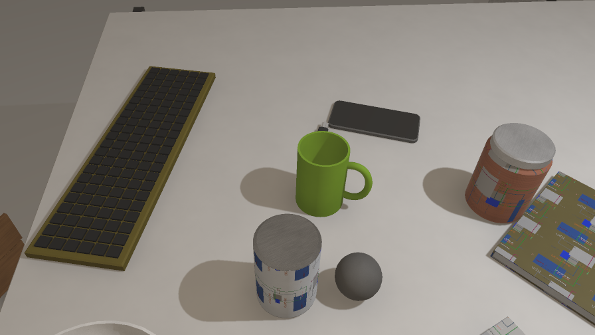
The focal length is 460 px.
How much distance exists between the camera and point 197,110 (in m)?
0.796

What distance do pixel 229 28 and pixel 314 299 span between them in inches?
27.02

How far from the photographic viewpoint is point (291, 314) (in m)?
0.533

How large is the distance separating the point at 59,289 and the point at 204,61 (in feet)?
1.720

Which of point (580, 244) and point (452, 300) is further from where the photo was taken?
point (580, 244)

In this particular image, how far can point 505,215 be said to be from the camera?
2.075ft

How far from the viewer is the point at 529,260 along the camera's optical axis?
0.592 meters

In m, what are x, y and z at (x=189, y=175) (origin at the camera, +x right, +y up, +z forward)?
(-0.165, -0.013, 0.701)

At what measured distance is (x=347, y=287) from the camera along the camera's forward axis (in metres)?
0.530

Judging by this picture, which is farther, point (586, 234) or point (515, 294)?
point (586, 234)

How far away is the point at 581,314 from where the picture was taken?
0.556m

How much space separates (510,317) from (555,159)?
0.324m

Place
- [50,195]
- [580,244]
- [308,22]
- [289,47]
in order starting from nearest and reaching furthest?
[580,244]
[50,195]
[289,47]
[308,22]

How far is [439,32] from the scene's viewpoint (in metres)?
1.035

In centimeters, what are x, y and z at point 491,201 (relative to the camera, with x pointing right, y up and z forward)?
(26.4, -4.7, 62.6)

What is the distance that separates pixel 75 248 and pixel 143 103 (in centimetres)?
30.3

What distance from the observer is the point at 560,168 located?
2.414 feet
